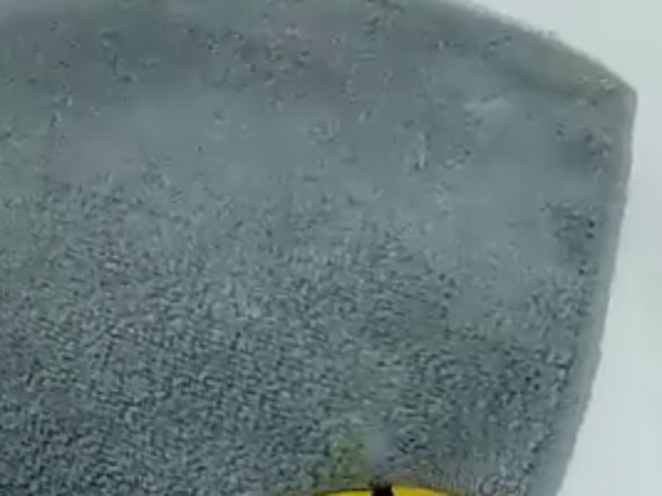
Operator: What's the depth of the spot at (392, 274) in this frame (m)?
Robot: ~0.128 meters
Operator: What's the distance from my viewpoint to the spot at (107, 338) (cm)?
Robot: ~11.8 centimeters
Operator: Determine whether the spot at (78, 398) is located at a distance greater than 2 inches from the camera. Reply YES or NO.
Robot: YES
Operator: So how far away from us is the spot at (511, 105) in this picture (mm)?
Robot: ~147 millimeters
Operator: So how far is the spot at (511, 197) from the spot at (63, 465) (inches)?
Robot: ~5.4 inches
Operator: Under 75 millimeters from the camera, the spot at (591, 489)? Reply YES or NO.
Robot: NO
